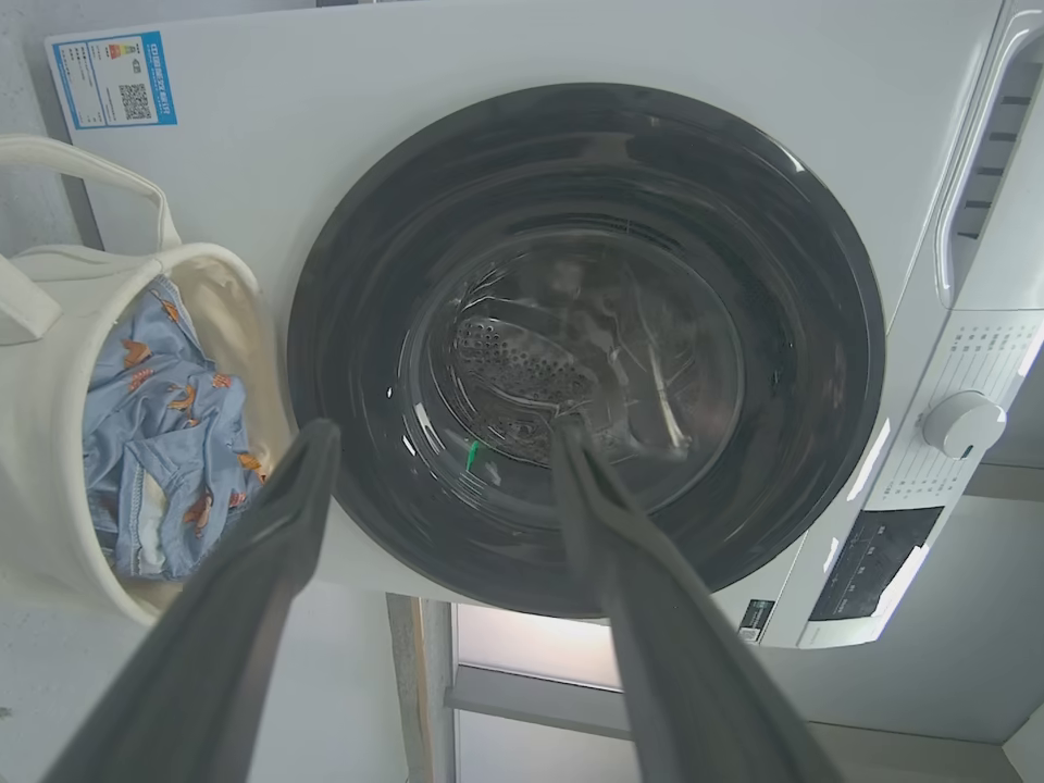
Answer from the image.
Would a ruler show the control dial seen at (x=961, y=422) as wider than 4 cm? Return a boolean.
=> true
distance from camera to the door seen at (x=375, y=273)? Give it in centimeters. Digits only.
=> 43.5
